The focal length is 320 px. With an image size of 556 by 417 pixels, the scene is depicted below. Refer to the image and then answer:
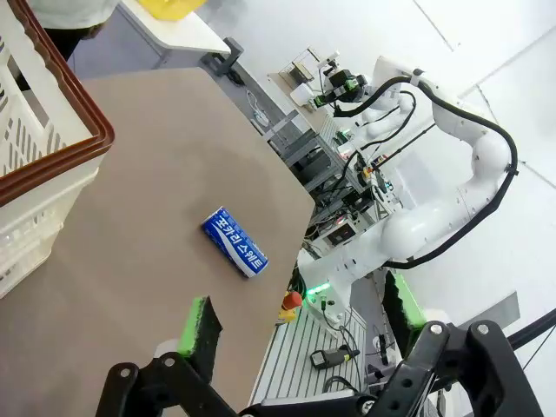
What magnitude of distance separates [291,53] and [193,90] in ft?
11.05

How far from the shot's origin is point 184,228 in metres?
0.52

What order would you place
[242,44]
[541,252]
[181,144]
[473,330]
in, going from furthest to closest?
[242,44] → [541,252] → [181,144] → [473,330]

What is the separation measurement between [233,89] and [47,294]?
380.4cm

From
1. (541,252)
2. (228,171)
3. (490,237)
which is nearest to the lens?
(228,171)

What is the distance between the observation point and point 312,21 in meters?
3.37

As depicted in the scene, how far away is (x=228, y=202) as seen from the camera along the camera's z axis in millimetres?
657

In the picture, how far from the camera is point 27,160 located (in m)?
0.24

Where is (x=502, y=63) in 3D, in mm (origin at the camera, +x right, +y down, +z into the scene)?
(2874, -1921, 2976)

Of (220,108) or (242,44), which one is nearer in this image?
(220,108)

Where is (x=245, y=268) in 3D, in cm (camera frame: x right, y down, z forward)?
(-5.7, 9.6, 54.1)

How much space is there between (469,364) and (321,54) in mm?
4090

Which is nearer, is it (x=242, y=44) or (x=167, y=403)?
(x=167, y=403)

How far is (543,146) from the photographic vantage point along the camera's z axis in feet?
10.49

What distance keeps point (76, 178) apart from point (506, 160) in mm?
853

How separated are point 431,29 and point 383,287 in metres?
3.29

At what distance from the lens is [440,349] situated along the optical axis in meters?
0.08

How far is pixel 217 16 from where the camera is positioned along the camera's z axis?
3.57m

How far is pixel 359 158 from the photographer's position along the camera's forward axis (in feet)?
8.87

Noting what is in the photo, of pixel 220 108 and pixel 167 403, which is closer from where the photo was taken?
pixel 167 403

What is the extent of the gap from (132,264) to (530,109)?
4786mm

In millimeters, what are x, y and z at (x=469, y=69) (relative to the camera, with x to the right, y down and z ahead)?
(2414, -1827, 3171)

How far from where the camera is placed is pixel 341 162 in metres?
2.38
